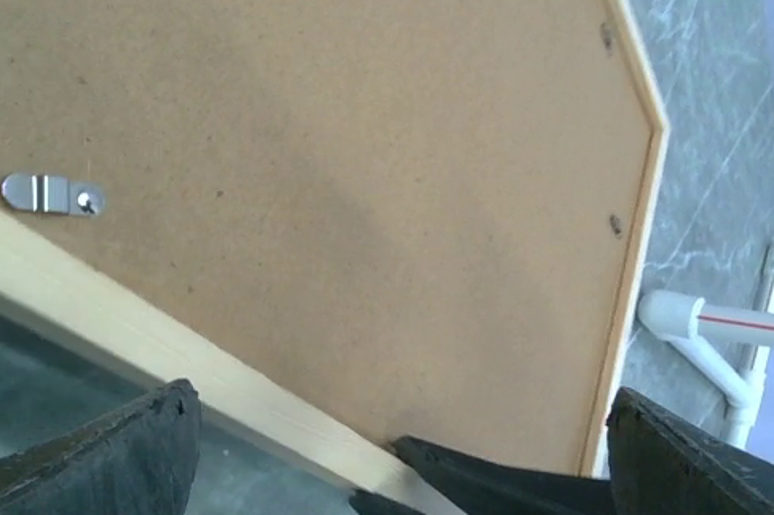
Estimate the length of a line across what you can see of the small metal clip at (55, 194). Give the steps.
Real size: about 2.3 cm
Endpoints: (0, 189), (103, 199)
Size in pixels = sqrt((103 - 0)^2 + (199 - 189)^2) = 103 px
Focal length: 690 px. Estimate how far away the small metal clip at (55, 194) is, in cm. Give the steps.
Depth = focal length * real size / size in pixels = 690 * 2.3 / 103 = 15.4 cm
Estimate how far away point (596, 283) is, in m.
0.418
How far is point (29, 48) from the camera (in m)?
0.154
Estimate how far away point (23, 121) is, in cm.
15.3
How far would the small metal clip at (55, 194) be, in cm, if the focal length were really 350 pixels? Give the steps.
Depth = focal length * real size / size in pixels = 350 * 2.3 / 103 = 7.8 cm
